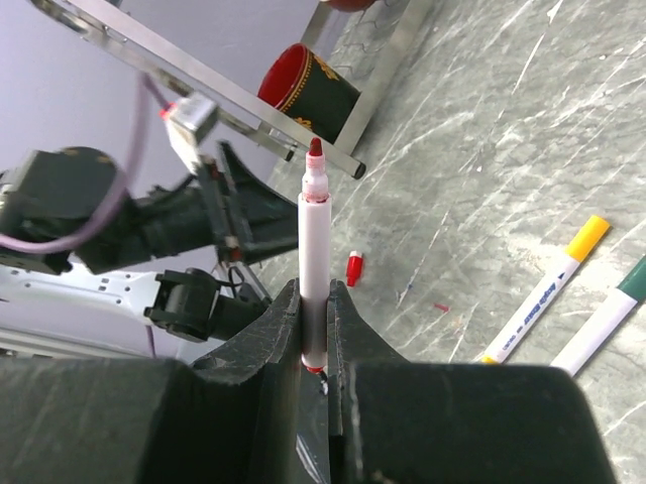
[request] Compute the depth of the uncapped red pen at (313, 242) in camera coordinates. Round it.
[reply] 11 cm
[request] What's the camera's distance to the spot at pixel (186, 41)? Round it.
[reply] 70 cm
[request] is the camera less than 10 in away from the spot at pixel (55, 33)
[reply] no
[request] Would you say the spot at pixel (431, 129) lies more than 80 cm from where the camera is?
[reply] no
